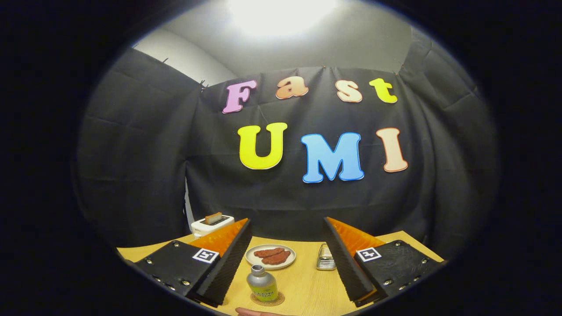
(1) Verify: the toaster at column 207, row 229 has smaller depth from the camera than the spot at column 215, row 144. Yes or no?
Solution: Yes.
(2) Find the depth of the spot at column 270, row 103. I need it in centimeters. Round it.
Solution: 87
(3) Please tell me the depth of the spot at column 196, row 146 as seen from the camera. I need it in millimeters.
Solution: 973
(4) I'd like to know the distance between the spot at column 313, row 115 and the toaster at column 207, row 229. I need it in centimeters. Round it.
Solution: 84
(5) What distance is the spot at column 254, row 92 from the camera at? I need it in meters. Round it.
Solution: 0.93
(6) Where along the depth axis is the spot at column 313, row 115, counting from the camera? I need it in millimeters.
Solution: 788
